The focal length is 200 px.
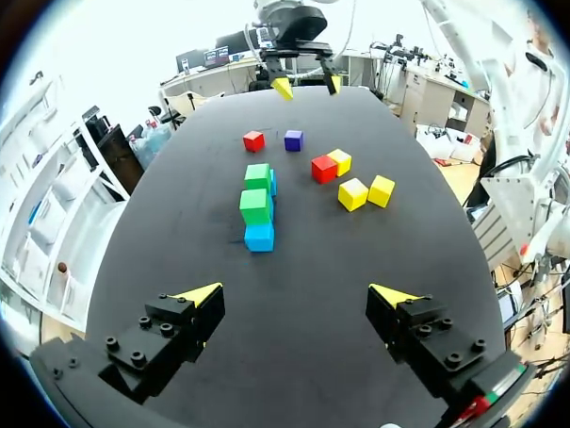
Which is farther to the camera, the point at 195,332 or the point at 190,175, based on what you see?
the point at 190,175

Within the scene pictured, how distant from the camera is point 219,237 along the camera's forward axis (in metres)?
0.270

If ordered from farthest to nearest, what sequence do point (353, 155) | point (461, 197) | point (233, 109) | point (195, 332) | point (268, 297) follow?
point (461, 197), point (233, 109), point (353, 155), point (268, 297), point (195, 332)

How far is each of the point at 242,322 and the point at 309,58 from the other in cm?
296.9

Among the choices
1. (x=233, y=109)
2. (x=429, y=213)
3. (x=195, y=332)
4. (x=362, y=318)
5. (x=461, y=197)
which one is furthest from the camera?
(x=461, y=197)

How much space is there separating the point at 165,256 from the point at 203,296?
217 mm

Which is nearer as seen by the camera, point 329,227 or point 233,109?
point 329,227

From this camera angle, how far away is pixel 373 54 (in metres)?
1.698

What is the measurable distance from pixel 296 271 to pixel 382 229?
13.2cm

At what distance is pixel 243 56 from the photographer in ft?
6.441

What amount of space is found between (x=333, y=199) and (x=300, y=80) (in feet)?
8.672

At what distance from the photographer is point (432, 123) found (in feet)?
4.859

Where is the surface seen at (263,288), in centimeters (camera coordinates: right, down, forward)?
(-2.6, 8.6, 21.9)

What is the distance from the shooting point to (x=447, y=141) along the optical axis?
1.360 meters

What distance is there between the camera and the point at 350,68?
210.4 centimetres

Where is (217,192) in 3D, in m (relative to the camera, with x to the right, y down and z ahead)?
(-0.117, -0.036, 0.327)

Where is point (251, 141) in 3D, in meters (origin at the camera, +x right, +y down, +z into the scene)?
(-0.069, -0.144, 0.376)

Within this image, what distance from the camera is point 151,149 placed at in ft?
5.252

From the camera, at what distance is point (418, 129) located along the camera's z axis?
1493 millimetres

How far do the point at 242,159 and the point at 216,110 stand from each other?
367mm

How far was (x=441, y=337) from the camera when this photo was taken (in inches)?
1.89

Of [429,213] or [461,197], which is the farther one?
[461,197]

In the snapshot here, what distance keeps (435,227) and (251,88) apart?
2.421 metres
